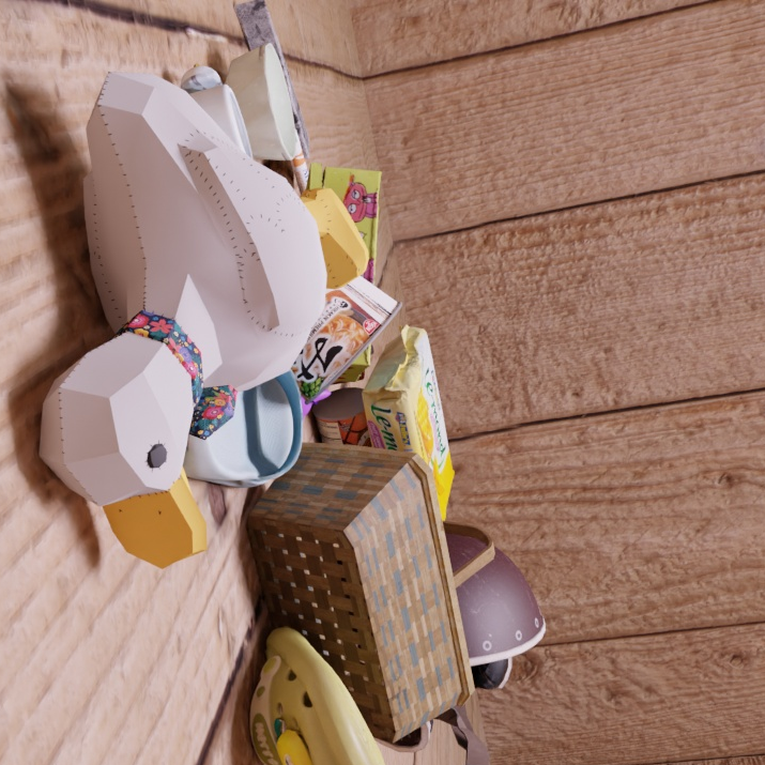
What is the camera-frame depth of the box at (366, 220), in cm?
108.4
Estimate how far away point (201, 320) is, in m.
0.48
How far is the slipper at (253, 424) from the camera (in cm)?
76.2
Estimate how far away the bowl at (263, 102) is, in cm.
99.8
